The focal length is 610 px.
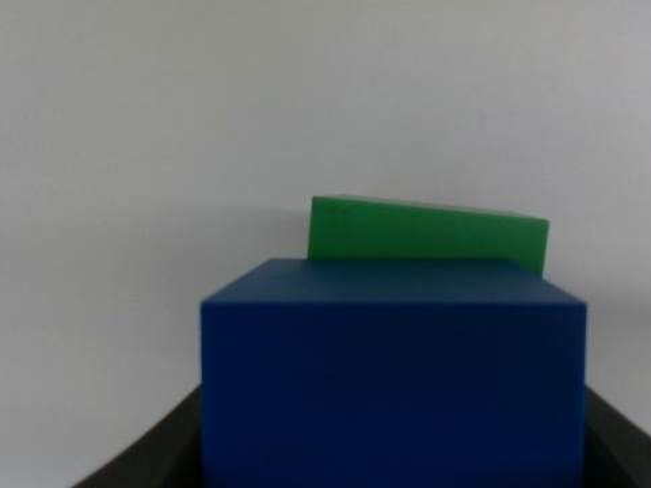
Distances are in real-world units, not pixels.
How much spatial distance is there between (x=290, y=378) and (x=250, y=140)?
0.146 meters

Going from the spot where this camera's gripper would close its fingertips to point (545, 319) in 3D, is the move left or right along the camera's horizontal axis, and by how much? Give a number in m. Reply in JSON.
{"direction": "right", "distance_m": 0.017}

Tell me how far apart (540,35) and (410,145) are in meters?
0.058

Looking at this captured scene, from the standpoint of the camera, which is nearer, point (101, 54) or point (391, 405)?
point (391, 405)

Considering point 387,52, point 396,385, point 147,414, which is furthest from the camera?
point 147,414

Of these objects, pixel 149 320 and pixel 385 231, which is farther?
pixel 149 320

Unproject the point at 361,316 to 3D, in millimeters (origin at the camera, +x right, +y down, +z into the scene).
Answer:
(5, 10, 84)

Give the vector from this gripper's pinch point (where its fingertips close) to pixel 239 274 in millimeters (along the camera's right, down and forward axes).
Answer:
(-45, -21, 107)

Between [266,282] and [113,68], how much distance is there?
5.67 inches

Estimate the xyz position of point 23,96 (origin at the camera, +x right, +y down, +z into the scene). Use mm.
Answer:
(-106, -52, 223)

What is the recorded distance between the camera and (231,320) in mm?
86

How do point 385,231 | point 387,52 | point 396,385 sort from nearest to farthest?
point 396,385 < point 385,231 < point 387,52

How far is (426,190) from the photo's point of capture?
217 millimetres

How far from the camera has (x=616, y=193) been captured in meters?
0.214

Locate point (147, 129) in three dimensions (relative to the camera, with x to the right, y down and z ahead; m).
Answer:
(-0.063, -0.040, 0.221)

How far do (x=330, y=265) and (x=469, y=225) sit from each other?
1.43 inches

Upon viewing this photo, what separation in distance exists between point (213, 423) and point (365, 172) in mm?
144

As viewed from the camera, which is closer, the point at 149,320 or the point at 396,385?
the point at 396,385

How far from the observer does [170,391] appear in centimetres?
23.3

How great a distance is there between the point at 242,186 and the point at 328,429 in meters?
0.147

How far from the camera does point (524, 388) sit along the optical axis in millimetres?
84

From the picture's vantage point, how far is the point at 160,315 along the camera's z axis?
0.757 feet

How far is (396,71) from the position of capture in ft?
0.699

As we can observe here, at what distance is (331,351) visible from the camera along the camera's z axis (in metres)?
0.084

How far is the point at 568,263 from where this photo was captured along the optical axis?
0.218 m

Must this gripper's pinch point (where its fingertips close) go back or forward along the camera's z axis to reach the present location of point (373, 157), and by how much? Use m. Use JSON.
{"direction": "forward", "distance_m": 0.099}

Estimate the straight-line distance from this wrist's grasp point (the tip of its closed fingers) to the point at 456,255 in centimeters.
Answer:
4.2
